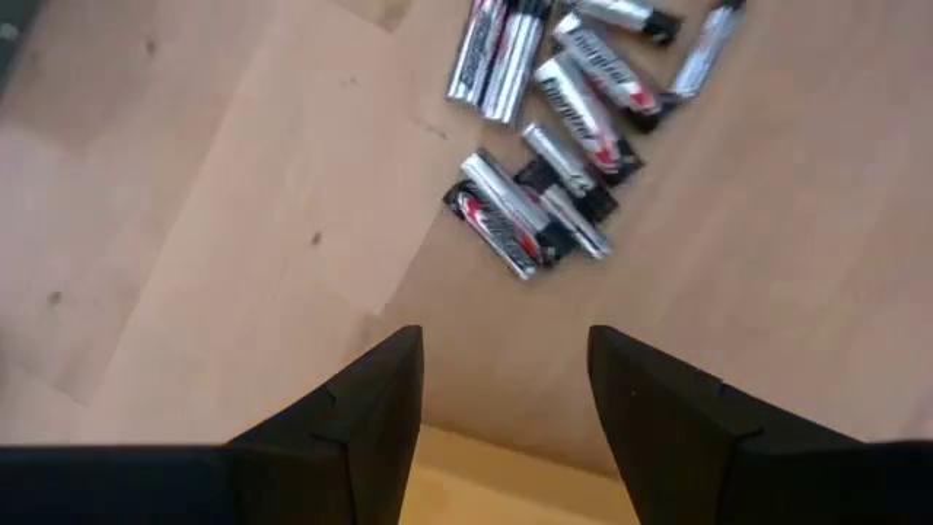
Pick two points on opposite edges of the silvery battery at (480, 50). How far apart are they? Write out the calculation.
Real size ≈ 1.3 cm
Edge pixels: (459, 44), (494, 55)
Size in the image = sqrt((494 - 459)^2 + (55 - 44)^2) = 37 px
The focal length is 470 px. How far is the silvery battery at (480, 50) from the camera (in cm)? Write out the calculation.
Distance = focal length * real size / size in the image = 470 * 1.3 / 37 = 16.5 cm
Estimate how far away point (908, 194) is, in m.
0.16
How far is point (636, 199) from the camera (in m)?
0.17
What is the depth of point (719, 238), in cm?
17.1
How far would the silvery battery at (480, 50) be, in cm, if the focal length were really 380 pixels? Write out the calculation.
Distance = focal length * real size / size in the image = 380 * 1.3 / 37 = 13.4 cm
